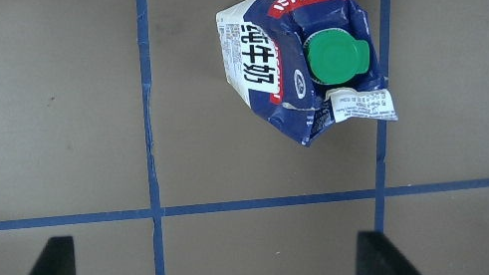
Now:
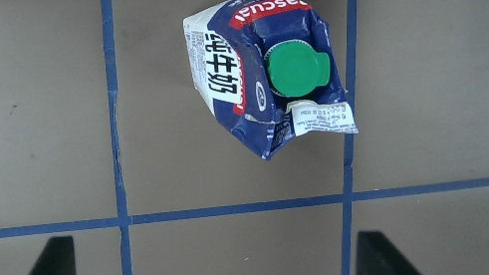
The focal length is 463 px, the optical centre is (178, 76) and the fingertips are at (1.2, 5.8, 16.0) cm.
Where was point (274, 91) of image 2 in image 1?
[313, 78]
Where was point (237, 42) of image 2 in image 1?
[276, 31]
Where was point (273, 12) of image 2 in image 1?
[312, 1]
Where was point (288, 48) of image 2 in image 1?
[327, 36]
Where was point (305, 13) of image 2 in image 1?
[344, 2]
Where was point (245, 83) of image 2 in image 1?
[283, 72]
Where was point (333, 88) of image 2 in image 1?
[372, 75]
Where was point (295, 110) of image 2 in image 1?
[334, 97]
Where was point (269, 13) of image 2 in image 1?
[308, 2]
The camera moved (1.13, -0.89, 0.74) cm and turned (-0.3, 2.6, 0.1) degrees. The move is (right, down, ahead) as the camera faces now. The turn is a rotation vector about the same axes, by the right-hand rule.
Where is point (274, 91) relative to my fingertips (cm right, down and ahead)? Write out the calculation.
Same point in image 1: (313, 78)
Lens distortion: small
Without the rotation = (313, 78) rotated by (0.3, -2.6, -0.1) degrees = (290, 75)
Shift in x = 290 - 274 = 16 px
Pixels from centre = 290 - 178 = 112 px
Depth = (focal length * move right - pixels from centre * move ahead) / shift = (463 * 1.13 - 112 * 0.74) / 16 = (523.19 - 82.88) / 16 = 440.31 / 16 = 27.5 cm
Right of the camera = (x - centre x) * depth / focal length = (274 - 178) * 27.5 / 463 = 5.7 cm
Down from the camera = (y - centre y) * depth / focal length = (91 - 76) * 27.5 / 463 = 0.9 cm
Offset = (right, down, depth) - fingertips = (5.7, 0.9, 27.5) - (1.2, 5.8, 16.0) = (4.5, -4.9, 11.5) cm
Is that point where the fingertips would close? no
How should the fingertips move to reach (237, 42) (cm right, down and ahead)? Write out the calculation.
Same point in image 1: (276, 31)
Lens distortion: small
Without the rotation = (276, 31) rotated by (0.3, -2.6, -0.1) degrees = (254, 29)
Shift in x = 254 - 237 = 17 px
Pixels from centre = 254 - 178 = 76 px
Depth = (focal length * move right - pixels from centre * move ahead) / shift = (463 * 1.13 - 76 * 0.74) / 17 = (523.19 - 56.24) / 17 = 466.95 / 17 = 27.5 cm
Right of the camera = (x - centre x) * depth / focal length = (237 - 178) * 27.5 / 463 = 3.5 cm
Down from the camera = (y - centre y) * depth / focal length = (42 - 76) * 27.5 / 463 = -2.0 cm
Offset = (right, down, depth) - fingertips = (3.5, -2.0, 27.5) - (1.2, 5.8, 16.0) = (2.3, -7.8, 11.5) cm
Is that point where the fingertips would close? no
